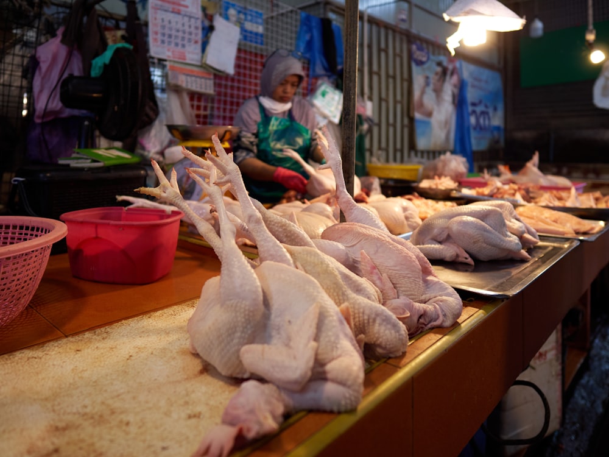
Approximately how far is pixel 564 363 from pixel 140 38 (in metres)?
4.18

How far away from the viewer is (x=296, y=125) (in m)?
4.27

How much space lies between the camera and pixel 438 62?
7.88m

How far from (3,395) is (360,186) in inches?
108

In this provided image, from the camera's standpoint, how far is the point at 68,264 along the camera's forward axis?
6.05 ft

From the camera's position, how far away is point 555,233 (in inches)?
95.1

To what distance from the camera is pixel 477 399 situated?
1203 mm

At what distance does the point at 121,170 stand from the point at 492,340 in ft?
6.11

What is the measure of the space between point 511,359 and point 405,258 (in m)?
0.56

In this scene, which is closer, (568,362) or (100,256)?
(100,256)

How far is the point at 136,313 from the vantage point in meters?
1.28

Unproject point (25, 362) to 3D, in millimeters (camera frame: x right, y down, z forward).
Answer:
(-638, 306, 980)

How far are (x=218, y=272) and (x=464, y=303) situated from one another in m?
0.94

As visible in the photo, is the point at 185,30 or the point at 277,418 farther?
the point at 185,30

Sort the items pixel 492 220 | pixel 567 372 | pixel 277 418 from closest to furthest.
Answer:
pixel 277 418 < pixel 492 220 < pixel 567 372

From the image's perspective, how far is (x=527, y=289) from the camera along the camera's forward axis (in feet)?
5.04

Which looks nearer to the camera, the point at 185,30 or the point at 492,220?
the point at 492,220

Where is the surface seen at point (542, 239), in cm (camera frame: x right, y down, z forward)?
(130, 6, 233)

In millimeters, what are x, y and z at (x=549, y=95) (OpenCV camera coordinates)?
(5443, -2948, 9531)

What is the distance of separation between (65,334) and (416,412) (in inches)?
35.7

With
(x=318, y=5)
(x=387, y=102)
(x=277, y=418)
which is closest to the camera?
(x=277, y=418)

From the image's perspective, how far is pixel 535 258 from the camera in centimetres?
193

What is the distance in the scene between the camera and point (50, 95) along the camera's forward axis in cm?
357
